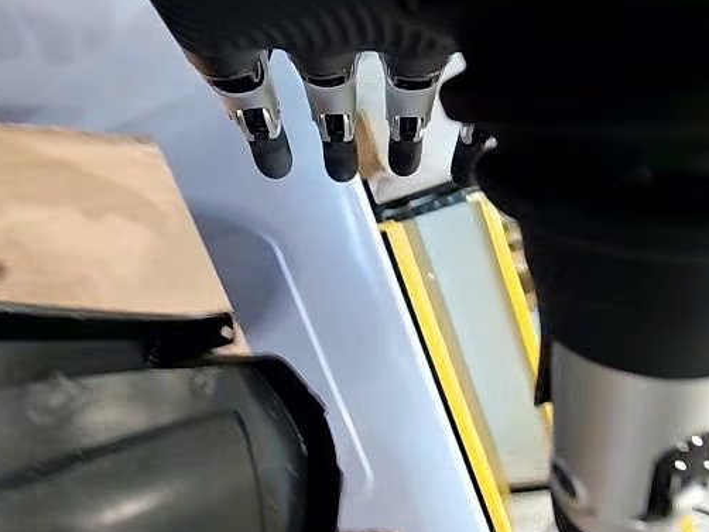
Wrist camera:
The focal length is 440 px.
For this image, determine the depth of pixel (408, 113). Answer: 164 mm
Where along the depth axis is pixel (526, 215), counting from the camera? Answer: 63 mm
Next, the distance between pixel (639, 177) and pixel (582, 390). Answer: 34 mm
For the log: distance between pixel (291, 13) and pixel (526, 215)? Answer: 50 mm
